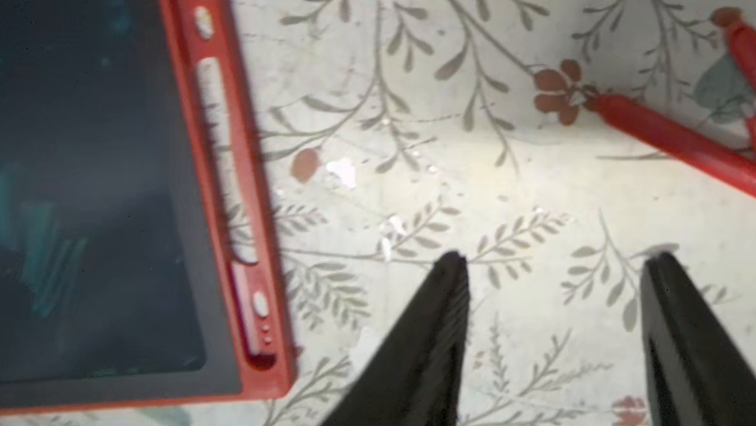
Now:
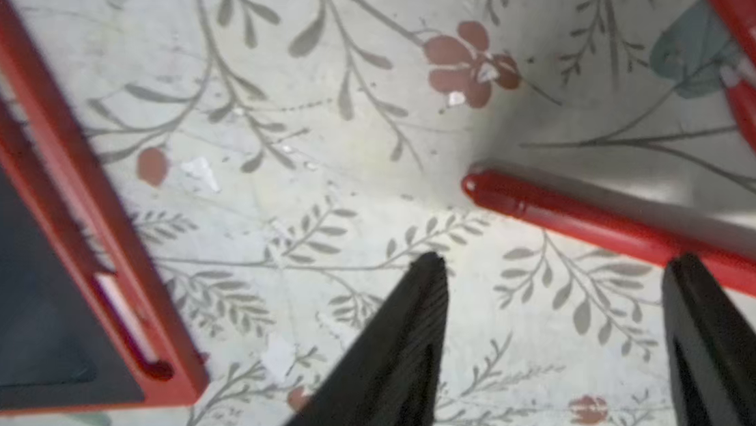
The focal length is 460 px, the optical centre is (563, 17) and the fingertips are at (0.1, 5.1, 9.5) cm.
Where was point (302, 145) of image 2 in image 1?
[428, 151]
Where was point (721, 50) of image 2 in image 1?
[742, 90]
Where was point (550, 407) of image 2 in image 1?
[596, 409]
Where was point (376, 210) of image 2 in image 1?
[476, 209]
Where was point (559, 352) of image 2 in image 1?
[608, 350]
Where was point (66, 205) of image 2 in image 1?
[224, 197]
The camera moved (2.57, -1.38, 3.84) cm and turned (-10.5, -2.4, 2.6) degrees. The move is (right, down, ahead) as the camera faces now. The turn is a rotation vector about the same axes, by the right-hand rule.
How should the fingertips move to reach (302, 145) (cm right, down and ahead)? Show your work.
Match in image 1: (428, 151)
Lens distortion: small
Without the rotation = (428, 151) rotated by (10.5, 2.4, -2.6) degrees = (457, 68)
Disparity in x = 457 − 302 = 155 px
Pixels from centre = 457 − 563 = -106 px
Depth = (focal length × move right − pixels from centre × move ahead) ÷ disparity = (460 × 2.57 − (-106) × 3.84) ÷ 155 = (1182.2 − (-407.04)) ÷ 155 = 1589.24 ÷ 155 = 10.3 cm
Right of the camera ≈ -5.8 cm
Down from the camera ≈ 2.7 cm
From the fingertips = (right, down, depth) − fingertips = (-5.8, 2.7, 10.3) − (0.1, 5.1, 9.5) = (-5.9, -2.4, 0.8) cm
Between the fingers? no
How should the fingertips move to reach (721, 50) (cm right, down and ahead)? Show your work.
Match in image 1: (742, 90)
Lens distortion: small, but non-square pixels can throw off triangulation
Depth by eye ≈ 9.2 cm
Right of the camera = (x − centre x) × depth ÷ focal length = (721 − 563) × 9.2 ÷ 460 = 3.2 cm
Down from the camera = (y − centre y) × depth ÷ focal length = (50 − 17) × 9.2 ÷ 460 = 0.7 cm
From the fingertips = (right, down, depth) − fingertips = (3.2, 0.7, 9.2) − (0.1, 5.1, 9.5) = (3.1, -4.4, -0.3) cm
Between the fingers? no
